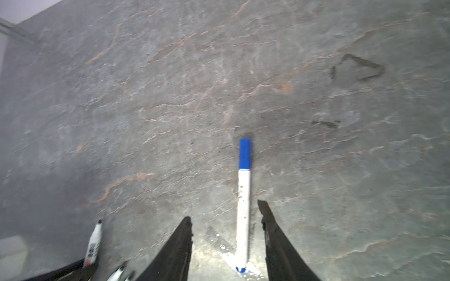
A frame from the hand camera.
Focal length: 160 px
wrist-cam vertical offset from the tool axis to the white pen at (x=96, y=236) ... down by 15.6 centimetres
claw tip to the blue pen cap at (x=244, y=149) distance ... 10.1 centimetres
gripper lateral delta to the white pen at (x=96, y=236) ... left by 20.5 centimetres
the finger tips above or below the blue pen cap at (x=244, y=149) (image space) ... below
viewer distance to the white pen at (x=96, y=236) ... 24.7 centimetres
